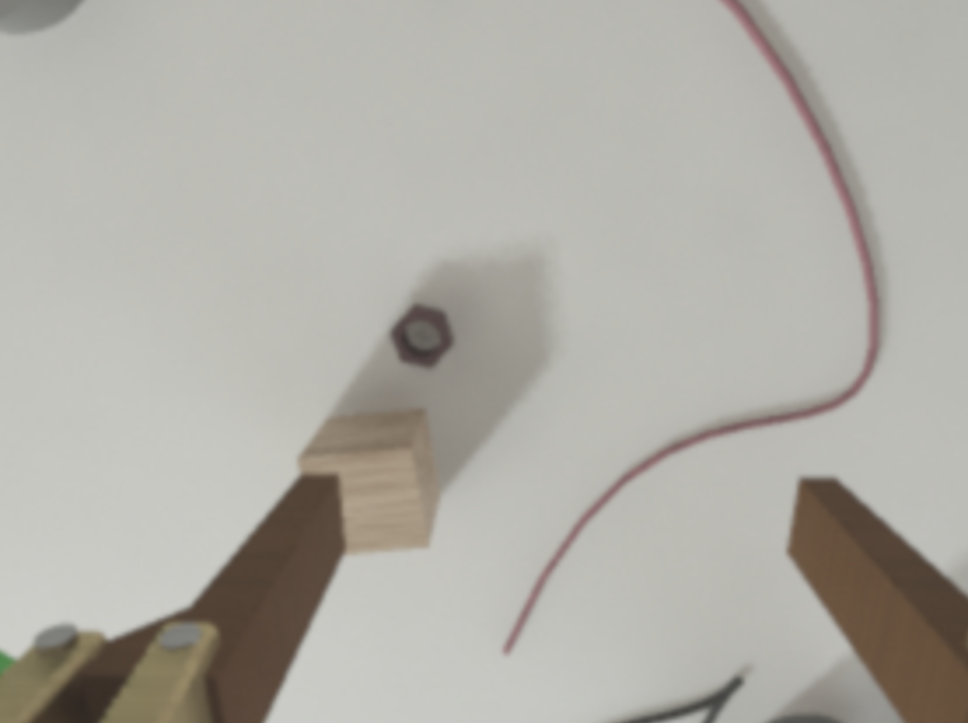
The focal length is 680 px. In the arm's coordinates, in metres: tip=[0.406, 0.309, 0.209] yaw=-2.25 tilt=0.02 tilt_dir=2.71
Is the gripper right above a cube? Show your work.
Cube: at (379, 476)
Going straight down, the gripper lands at: (547, 356)
Offset right in the picture ≈ -0.056 m
Offset up in the picture ≈ -0.031 m
Picture right, in the arm's axes = (cos(yaw), sin(yaw)) = (cos(-2.25), sin(-2.25)) = (-0.628, -0.778)
Picture up, in the arm's axes = (-sin(yaw), cos(yaw)) = (0.778, -0.628)
Move = offset right × picture right + offset up × picture up = -0.056 × (-0.628, -0.778) + (-0.031) × (0.778, -0.628) = (0.011, 0.063) m
Target = tip + move = (0.406, 0.309) + (0.011, 0.063) = (0.417, 0.372) m
Length of the move = √(0.011² + 0.063²) = 0.064 m
Lined up (within 0.02 m)? 0.064 ≥ 0.02, so no
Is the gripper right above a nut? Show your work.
Nut: at (421, 354)
Going straight down, the gripper lands at: (547, 356)
Offset right in the picture ≈ -0.045 m
Offset up in the picture ≈ 0.002 m
Picture right, in the arm's axes = (cos(yaw), sin(yaw)) = (cos(-2.25), sin(-2.25)) = (-0.628, -0.778)
Picture up, in the arm's axes = (-sin(yaw), cos(yaw)) = (0.778, -0.628)
Move = offset right × picture right + offset up × picture up = -0.045 × (-0.628, -0.778) + 0.002 × (0.778, -0.628) = (0.030, 0.034) m
Target = tip + move = (0.406, 0.309) + (0.030, 0.034) = (0.436, 0.343) m
Length of the move = √(0.030² + 0.034²) = 0.045 m
Lined up (within 0.02 m)? 0.045 ≥ 0.02, so no
